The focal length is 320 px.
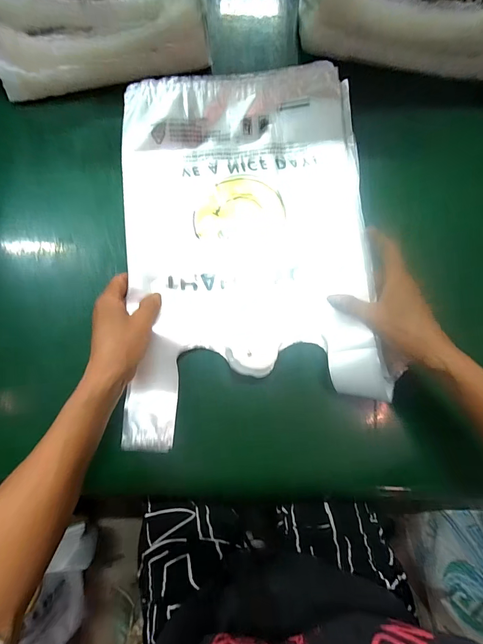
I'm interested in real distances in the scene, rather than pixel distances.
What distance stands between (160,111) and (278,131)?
0.523ft

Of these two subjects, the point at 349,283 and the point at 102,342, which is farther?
the point at 349,283

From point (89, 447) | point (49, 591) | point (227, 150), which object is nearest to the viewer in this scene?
point (89, 447)

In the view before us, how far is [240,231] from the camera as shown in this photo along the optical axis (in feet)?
1.388

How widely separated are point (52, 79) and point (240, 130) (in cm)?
25.7

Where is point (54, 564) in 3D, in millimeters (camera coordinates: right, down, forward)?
(-398, 514, 674)

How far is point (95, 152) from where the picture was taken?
1.433 ft

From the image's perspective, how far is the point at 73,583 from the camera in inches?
28.77

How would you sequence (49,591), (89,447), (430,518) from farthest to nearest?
(49,591)
(430,518)
(89,447)

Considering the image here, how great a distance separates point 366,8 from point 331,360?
45.4 centimetres

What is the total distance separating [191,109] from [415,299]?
371mm

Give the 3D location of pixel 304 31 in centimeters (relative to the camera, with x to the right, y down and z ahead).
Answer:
(8.7, -40.1, 43.8)

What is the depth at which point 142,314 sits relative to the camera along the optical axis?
0.356m

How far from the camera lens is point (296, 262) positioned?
16.37 inches

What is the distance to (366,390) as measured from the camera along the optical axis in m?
0.364

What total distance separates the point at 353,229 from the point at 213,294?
19.6cm

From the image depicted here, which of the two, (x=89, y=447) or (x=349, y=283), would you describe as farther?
(x=349, y=283)

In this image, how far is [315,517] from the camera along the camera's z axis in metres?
0.471

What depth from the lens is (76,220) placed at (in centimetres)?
42.1

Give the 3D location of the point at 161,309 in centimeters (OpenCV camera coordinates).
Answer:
(-9.9, -1.6, 39.4)

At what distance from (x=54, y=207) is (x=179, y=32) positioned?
27.6 centimetres

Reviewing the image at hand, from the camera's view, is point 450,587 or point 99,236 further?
point 450,587

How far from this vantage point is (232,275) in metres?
0.416
